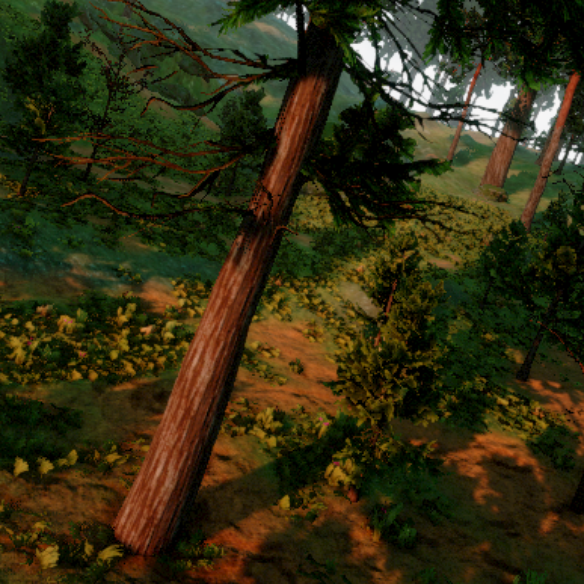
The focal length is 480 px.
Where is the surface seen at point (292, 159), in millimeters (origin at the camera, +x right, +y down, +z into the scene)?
(16, -1416, 4999)

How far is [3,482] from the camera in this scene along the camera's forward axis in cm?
622

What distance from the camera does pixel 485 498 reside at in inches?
341

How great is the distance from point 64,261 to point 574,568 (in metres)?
12.7

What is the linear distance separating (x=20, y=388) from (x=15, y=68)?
631 inches

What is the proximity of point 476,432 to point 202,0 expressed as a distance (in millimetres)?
80194

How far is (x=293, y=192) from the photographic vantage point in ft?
17.0

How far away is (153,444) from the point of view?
573cm

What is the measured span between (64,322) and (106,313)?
1.41m

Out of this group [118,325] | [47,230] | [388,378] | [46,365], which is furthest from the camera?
[47,230]

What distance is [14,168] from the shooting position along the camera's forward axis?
16727 mm

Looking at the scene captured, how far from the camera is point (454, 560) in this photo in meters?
7.05

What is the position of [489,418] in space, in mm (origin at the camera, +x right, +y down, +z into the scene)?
(4800, 3005, 11562)

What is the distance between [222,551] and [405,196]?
5.50 m

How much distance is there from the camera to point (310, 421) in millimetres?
9890

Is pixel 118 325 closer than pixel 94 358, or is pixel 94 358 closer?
pixel 94 358

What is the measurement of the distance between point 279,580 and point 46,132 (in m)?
13.1

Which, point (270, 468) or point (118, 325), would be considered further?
point (118, 325)

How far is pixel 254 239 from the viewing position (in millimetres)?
5191

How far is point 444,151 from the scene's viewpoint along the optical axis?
53.2 meters

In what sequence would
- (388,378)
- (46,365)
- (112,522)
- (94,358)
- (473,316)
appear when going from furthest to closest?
(473,316)
(94,358)
(46,365)
(388,378)
(112,522)

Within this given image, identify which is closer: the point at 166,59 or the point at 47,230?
the point at 47,230

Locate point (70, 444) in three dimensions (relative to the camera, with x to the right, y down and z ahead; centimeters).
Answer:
(-309, 211, 737)
